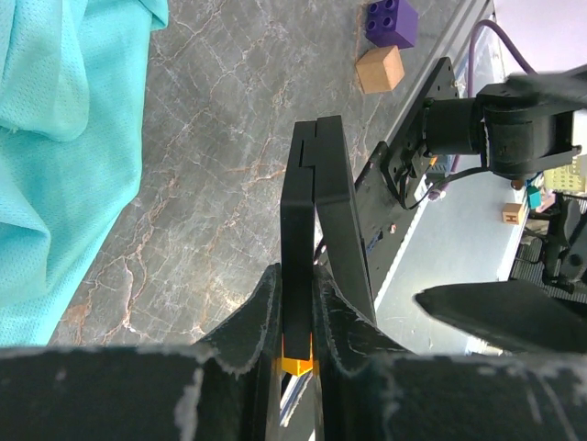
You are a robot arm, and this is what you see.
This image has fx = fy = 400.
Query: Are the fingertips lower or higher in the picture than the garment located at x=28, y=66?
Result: lower
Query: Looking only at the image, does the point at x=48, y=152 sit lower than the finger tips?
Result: no
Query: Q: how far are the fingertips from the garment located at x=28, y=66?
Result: 4.7 inches
